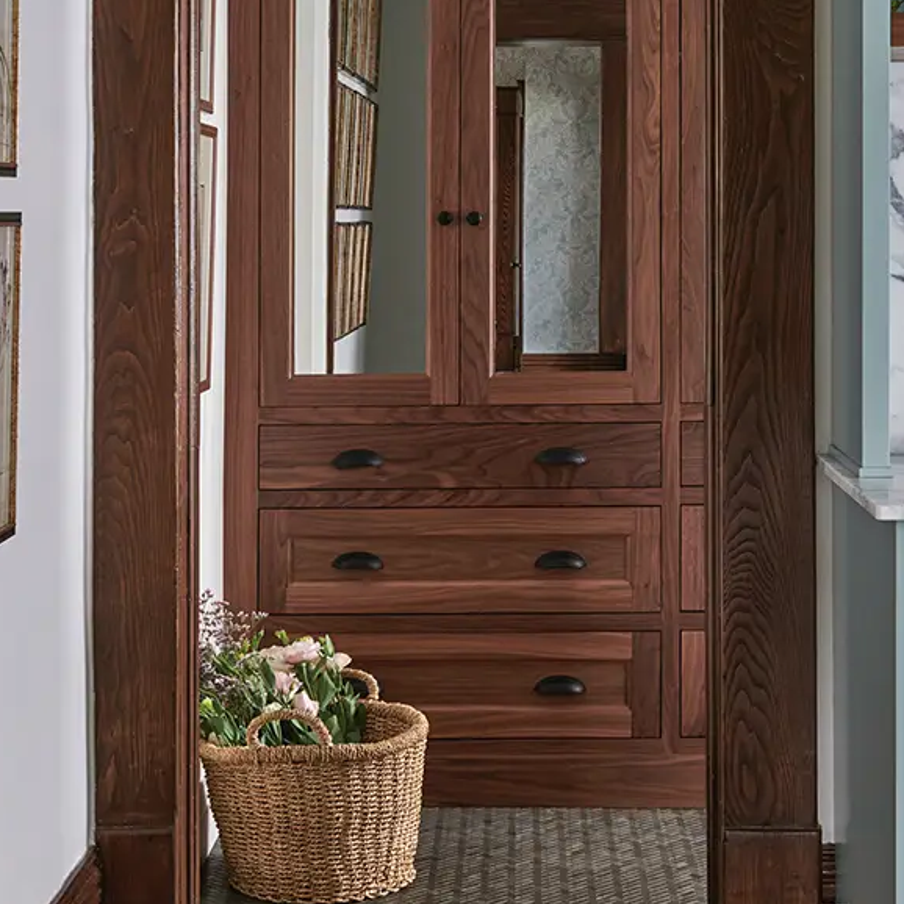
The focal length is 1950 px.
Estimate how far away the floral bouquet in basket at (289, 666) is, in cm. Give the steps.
Opposite edges: (198, 688), (364, 688)
Actual span ≈ 31.6 cm
Apparent span = 364 - 198 = 166 px
Depth = focal length · actual span / apparent span = 1950 · 31.6 / 166 = 371.2 cm
